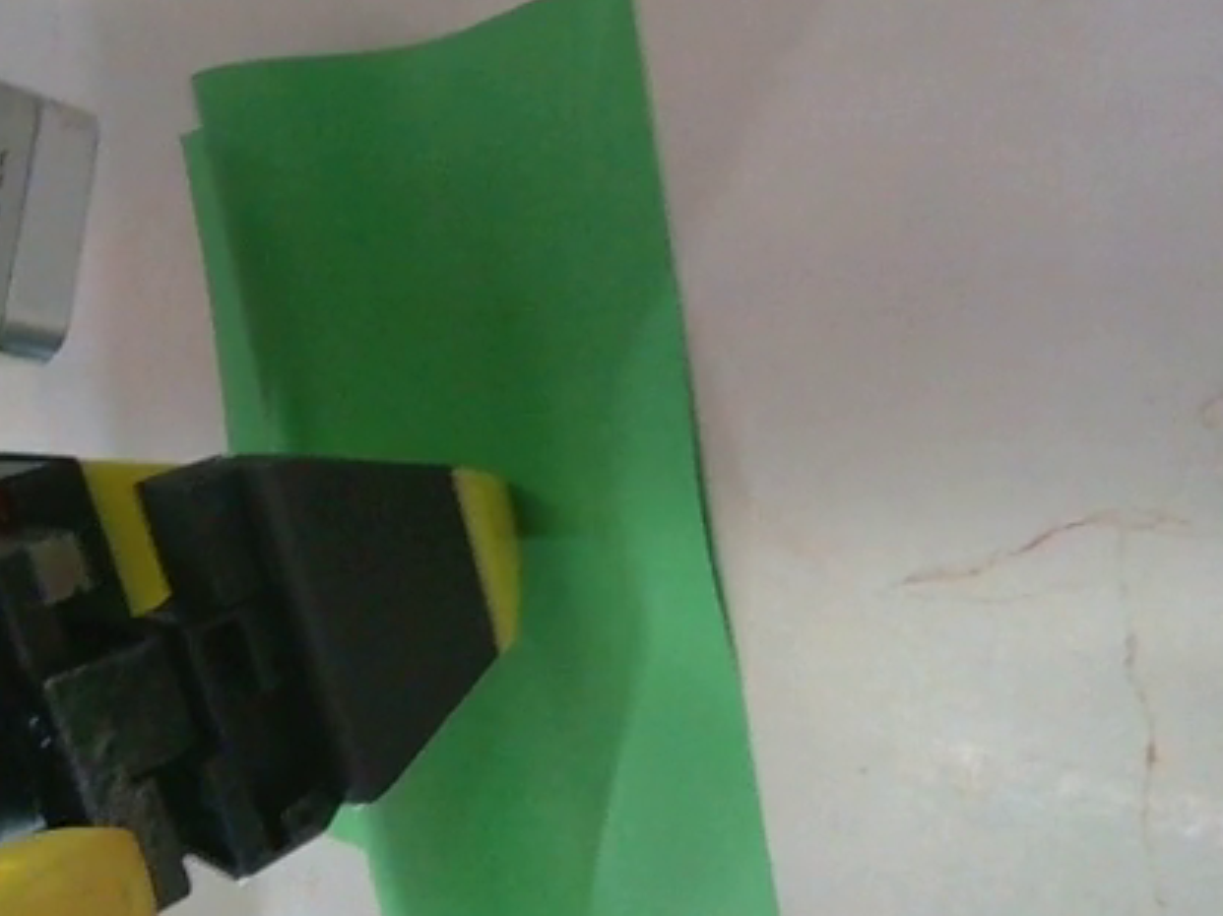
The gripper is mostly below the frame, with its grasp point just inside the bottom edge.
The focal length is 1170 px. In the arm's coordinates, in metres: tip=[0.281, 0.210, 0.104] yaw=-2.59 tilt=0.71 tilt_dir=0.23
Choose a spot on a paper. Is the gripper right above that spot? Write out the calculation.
Paper: at (506, 211)
Where the gripper would land: (1135, 586)
Offset right in the image ≈ -0.129 m
Offset up in the image ≈ 0.049 m
Image right, in the arm's axes = (cos(yaw), sin(yaw)) = (cos(-2.59), sin(-2.59)) = (-0.852, -0.524)
Image up, in the arm's axes = (-sin(yaw), cos(yaw)) = (0.524, -0.852)
Move = offset right · image right + offset up · image up = -0.129 · (-0.852, -0.524) + 0.049 · (0.524, -0.852) = (0.136, 0.026) m
New position = tip + move = (0.281, 0.210) + (0.136, 0.026) = (0.417, 0.236) m
Distance to move = √(0.136² + 0.026²) = 0.138 m
Lined up (within 0.02 m)? 0.138 ≥ 0.02, so no
